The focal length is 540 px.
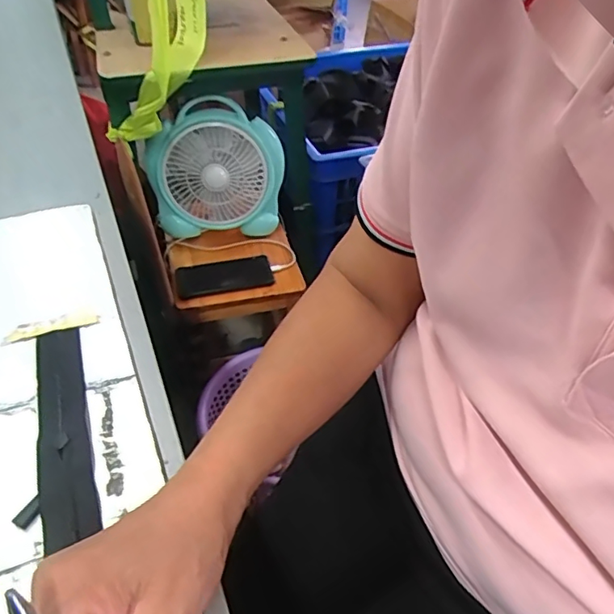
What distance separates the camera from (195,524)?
0.258 meters

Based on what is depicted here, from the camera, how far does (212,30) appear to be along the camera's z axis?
35.60 inches

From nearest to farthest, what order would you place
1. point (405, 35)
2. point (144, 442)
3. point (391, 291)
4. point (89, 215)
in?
point (144, 442)
point (391, 291)
point (89, 215)
point (405, 35)

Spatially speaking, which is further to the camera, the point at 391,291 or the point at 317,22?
the point at 317,22

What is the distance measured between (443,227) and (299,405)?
0.140 m

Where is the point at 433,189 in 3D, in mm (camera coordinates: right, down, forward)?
(63, -58, 269)

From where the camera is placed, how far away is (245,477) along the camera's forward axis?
11.53 inches

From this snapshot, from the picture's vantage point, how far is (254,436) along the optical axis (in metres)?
0.306

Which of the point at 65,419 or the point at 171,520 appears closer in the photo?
the point at 171,520

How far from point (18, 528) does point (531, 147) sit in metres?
0.331

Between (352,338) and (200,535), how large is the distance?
6.77 inches

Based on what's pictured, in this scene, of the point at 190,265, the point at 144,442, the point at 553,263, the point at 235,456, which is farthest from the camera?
the point at 190,265

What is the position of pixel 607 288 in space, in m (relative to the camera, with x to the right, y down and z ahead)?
(0.117, -0.007, 0.211)

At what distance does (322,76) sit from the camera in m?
1.472

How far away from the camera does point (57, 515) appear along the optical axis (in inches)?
12.41

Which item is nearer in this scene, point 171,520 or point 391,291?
point 171,520

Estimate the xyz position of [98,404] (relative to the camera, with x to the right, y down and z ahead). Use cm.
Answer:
(-14.2, 6.6, 37.1)

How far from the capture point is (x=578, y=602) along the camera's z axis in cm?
26.8

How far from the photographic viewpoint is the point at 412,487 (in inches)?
15.12

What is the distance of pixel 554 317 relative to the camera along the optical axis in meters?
0.246

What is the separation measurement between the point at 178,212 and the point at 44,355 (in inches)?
25.47

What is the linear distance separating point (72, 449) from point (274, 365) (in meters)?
0.135

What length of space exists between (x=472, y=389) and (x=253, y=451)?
127mm
